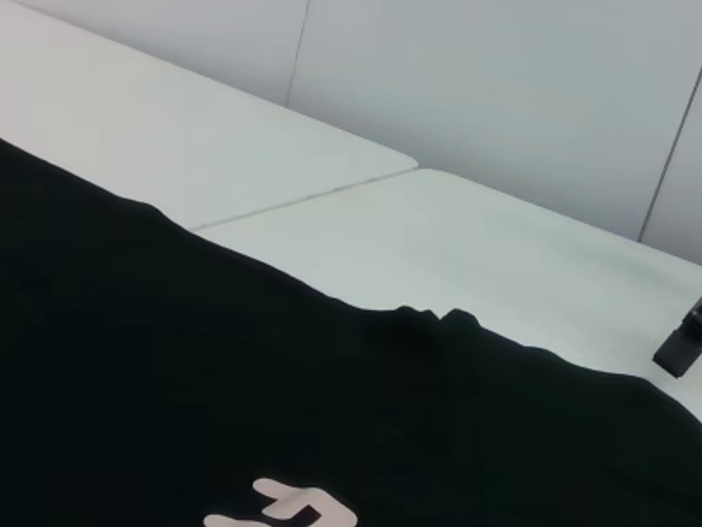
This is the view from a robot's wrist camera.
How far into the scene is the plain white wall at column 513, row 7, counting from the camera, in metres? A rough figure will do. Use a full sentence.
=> From where the picture was taken, the plain white wall at column 513, row 7 is about 0.85 m away.
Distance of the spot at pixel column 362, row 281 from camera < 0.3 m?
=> no
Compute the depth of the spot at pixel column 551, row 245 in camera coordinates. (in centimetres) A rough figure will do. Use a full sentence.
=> In camera coordinates, the spot at pixel column 551, row 245 has a depth of 77 cm.
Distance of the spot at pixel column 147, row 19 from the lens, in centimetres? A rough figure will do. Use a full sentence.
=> From the lens, the spot at pixel column 147, row 19 is about 101 cm away.
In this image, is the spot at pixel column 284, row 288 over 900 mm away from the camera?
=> no
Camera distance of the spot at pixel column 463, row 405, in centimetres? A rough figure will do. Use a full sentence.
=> The spot at pixel column 463, row 405 has a depth from the camera of 48 cm.
